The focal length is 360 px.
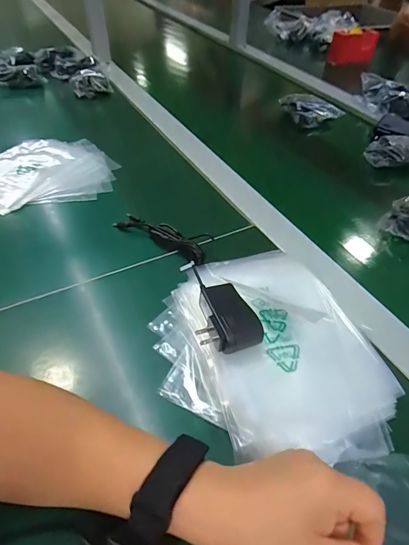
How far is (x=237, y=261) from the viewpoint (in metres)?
0.453

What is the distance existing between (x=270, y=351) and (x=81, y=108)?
30.85 inches

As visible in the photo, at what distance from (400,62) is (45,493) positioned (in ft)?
5.050

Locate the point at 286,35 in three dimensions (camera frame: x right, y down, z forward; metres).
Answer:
(0.274, -0.796, 1.203)

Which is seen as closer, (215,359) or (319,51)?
(215,359)

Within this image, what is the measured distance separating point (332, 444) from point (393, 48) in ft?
4.591

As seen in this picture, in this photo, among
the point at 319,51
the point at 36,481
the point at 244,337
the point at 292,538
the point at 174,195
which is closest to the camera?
the point at 292,538

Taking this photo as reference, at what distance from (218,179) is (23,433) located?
0.721 metres

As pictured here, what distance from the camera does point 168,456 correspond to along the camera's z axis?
23.0 cm

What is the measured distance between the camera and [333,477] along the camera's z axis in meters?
0.211

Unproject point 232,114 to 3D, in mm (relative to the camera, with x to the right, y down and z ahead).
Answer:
(122, -677, 1535)

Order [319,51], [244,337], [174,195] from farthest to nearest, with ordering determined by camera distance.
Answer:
[319,51]
[174,195]
[244,337]

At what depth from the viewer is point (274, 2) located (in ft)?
5.615

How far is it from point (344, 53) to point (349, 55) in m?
0.017

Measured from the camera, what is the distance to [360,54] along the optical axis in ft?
3.437

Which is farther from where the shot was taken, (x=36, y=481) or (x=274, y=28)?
(x=274, y=28)

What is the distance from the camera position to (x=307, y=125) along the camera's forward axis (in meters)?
0.768

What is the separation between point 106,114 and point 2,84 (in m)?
0.233

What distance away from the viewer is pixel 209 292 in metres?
0.377

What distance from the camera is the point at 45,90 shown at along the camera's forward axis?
2.718ft

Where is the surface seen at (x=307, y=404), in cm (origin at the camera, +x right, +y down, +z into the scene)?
(9.2, 11.9, 32.2)

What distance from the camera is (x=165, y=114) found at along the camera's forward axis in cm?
110.6
